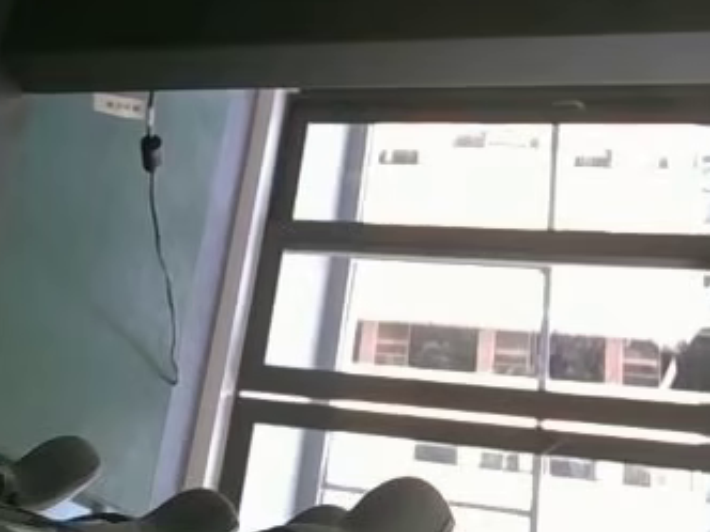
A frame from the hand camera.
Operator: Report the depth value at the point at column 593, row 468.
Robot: roughly 112.4 in
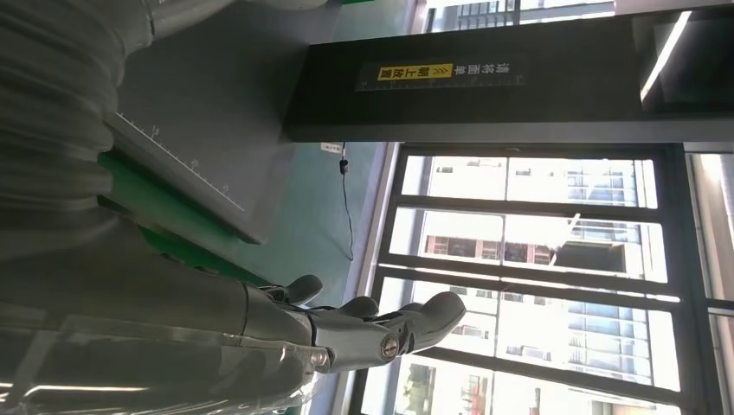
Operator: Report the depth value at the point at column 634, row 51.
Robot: roughly 14.8 in
